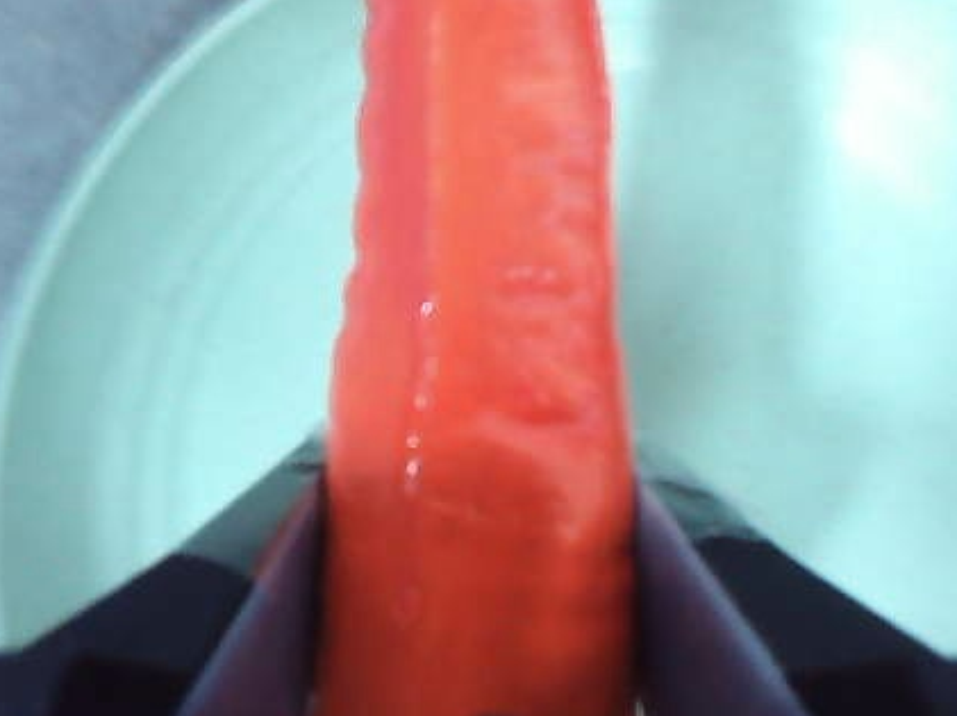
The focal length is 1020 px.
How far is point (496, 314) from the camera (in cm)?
10.1
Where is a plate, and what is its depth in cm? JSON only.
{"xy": [869, 244], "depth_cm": 18.1}
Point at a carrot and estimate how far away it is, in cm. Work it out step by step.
Position in the image: (471, 223)
Edge pixels: (353, 265), (612, 265)
Size in the image = 612 − 353 = 259 px
Real size ≈ 2.8 cm
Depth = focal length × real size / size in the image = 1020 × 2.8 / 259 = 11.0 cm
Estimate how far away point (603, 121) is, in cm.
11.2
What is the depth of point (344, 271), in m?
0.20
